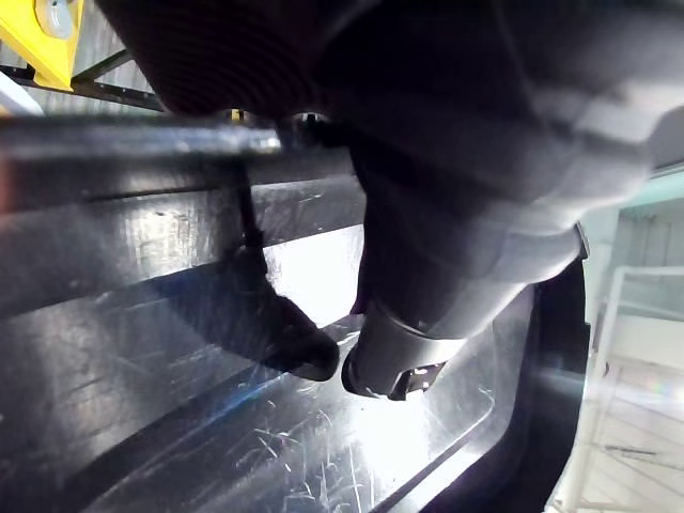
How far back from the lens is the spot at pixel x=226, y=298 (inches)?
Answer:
4.3 inches
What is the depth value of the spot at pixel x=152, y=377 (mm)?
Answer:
103 millimetres
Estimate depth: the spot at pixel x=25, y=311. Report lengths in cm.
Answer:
8.3 centimetres
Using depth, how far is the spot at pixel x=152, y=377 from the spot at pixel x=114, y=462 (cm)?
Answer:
2.7 centimetres
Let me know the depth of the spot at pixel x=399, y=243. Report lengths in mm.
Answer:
77 millimetres
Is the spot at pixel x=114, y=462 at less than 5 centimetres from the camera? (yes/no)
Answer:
no
